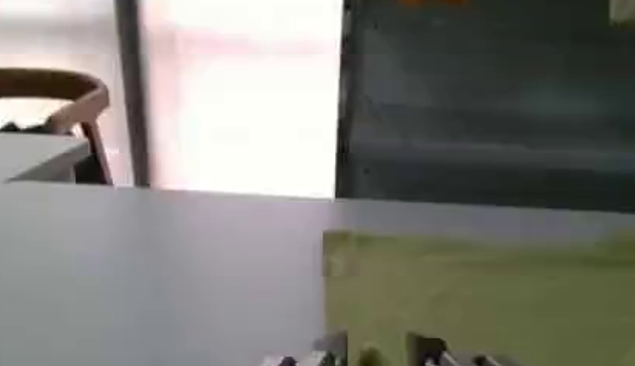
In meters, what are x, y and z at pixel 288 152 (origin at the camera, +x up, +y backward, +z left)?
(0.101, -1.736, 0.095)

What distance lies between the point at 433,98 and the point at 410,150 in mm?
412

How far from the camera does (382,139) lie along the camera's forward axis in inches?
44.06

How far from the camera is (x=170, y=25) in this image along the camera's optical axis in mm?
1675

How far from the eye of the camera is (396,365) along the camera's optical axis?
29.4 centimetres

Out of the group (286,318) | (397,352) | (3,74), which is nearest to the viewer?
(397,352)

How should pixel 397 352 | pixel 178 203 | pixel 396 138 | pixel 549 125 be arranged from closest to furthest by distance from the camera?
pixel 397 352
pixel 178 203
pixel 396 138
pixel 549 125

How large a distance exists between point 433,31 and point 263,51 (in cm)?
55.0

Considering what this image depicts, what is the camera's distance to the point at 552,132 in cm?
124.5

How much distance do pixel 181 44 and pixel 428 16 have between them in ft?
2.598

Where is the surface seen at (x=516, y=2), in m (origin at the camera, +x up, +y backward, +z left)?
(0.472, -1.337, -0.524)

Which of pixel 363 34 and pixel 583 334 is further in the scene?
pixel 363 34

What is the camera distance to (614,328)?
334mm

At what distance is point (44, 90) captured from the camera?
168.4 centimetres

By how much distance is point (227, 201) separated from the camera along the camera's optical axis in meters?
0.551

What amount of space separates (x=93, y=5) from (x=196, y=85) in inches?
15.76

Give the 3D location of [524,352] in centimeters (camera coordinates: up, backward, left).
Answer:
(-10.7, -30.6, -13.1)

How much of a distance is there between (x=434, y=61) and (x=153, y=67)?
909 mm

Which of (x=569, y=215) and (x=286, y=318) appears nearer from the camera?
(x=286, y=318)

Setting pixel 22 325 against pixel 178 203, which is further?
pixel 178 203

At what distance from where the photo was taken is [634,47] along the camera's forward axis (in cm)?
134.4

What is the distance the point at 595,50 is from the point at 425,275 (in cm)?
124.2

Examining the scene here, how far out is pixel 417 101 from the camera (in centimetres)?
144.5
